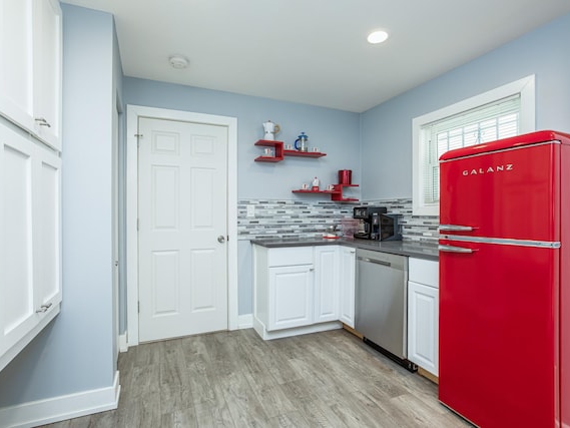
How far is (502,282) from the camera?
1.56 meters

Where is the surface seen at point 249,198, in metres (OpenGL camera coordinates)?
(-0.37, 0.16, -3.32)

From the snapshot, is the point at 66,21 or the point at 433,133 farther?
the point at 433,133

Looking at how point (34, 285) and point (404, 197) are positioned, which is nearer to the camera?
point (34, 285)

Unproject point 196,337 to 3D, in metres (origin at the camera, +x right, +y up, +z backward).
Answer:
(-0.85, -1.20, -3.09)

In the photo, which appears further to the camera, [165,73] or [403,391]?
[165,73]

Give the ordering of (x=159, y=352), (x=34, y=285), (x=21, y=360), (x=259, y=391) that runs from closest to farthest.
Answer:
1. (x=34, y=285)
2. (x=21, y=360)
3. (x=259, y=391)
4. (x=159, y=352)

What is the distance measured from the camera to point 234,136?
325 centimetres

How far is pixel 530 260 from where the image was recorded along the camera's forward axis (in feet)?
4.71

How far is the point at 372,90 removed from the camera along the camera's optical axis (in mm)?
3164

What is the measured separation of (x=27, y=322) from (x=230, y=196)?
202cm

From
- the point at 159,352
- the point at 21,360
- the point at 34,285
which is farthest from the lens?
the point at 159,352

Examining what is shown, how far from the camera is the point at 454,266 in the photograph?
5.96 ft

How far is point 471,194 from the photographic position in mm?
1715

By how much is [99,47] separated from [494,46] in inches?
106

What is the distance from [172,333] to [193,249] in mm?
823

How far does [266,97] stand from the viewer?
3394 millimetres

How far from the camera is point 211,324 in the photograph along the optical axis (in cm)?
320

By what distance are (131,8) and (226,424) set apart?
2.52 m

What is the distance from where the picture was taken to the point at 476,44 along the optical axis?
2.26 metres

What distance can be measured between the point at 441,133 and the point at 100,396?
3291 mm

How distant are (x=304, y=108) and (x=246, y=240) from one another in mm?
1620

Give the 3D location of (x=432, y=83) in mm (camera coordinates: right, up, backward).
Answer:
(1365, 1205, -2873)
